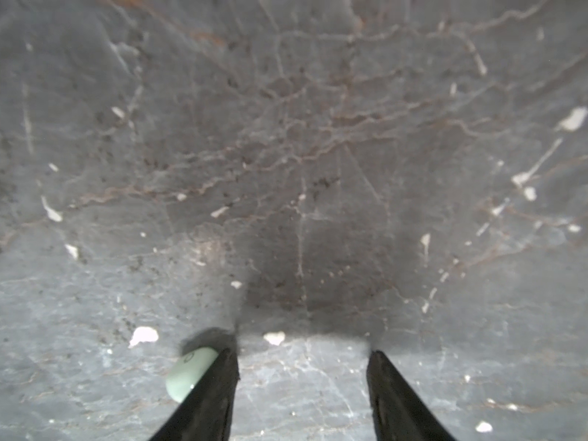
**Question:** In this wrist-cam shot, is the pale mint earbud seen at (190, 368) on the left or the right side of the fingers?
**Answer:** left

